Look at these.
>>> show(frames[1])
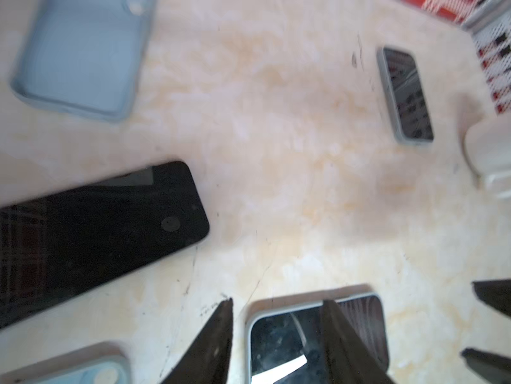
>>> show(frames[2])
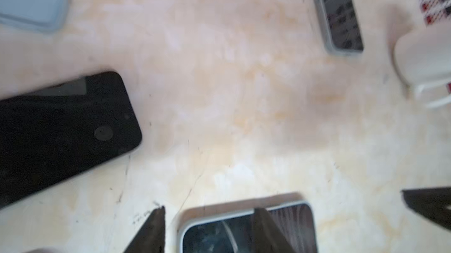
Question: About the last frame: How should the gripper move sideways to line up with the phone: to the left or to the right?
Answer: Right

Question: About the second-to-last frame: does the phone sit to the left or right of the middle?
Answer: Right

